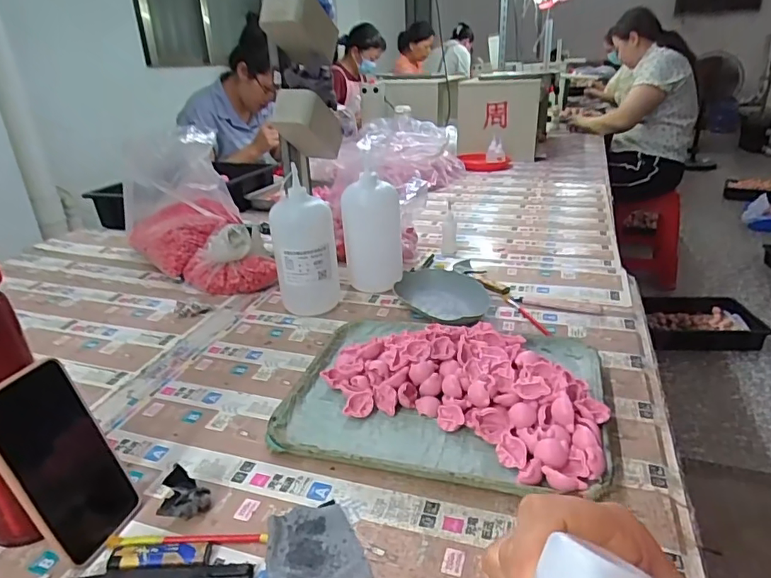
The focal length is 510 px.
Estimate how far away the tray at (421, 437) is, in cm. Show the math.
Endpoints: (267, 422), (611, 455)
Real size ≈ 39.3 cm
Size in the image = √((611 - 267)² + (455 - 422)²) = 346 px
Depth = focal length × real size / size in the image = 510 × 39.3 / 346 = 57.9 cm
